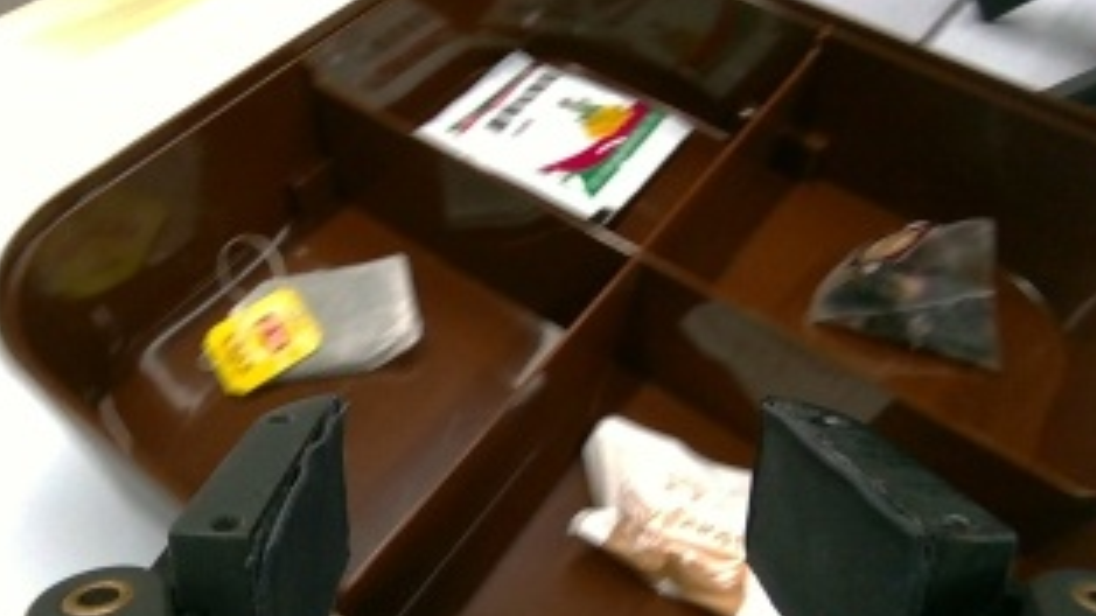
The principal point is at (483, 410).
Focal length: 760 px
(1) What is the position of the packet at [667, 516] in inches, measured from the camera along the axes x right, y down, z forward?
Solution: (2.0, 1.1, 8.1)
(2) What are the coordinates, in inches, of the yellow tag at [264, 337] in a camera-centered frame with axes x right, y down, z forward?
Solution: (-2.7, -0.9, 9.4)
